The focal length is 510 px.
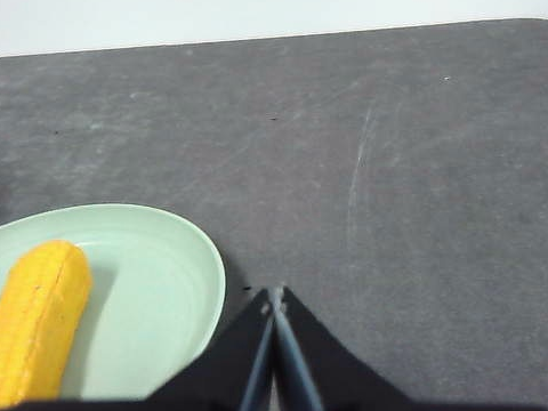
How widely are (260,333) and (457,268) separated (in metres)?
0.241

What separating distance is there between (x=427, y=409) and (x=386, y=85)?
1.792 feet

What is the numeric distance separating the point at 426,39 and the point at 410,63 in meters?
0.100

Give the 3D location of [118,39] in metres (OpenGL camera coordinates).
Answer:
(-0.232, 0.248, -0.770)

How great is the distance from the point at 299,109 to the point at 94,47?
1.337 feet

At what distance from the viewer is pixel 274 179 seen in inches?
16.61

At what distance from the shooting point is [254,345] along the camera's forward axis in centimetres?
9.7

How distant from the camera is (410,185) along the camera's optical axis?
1.302ft

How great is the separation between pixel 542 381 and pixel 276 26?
2.036ft

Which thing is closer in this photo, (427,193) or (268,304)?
(268,304)

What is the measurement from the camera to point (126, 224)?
355 millimetres

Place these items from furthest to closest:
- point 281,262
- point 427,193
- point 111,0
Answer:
point 111,0 > point 427,193 > point 281,262

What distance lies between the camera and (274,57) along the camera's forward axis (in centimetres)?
68.8

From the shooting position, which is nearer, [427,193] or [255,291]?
[255,291]

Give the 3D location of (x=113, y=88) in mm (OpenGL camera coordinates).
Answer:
(-197, 144, -635)

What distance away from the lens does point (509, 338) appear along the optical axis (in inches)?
10.60

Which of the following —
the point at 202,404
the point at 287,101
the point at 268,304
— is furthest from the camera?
the point at 287,101

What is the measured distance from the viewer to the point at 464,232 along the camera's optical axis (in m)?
0.344

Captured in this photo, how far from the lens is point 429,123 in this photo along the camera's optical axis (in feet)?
1.579

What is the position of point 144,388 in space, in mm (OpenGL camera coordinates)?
(-64, -91, -258)

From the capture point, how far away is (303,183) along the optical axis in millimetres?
413

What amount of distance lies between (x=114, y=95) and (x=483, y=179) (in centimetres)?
42.9
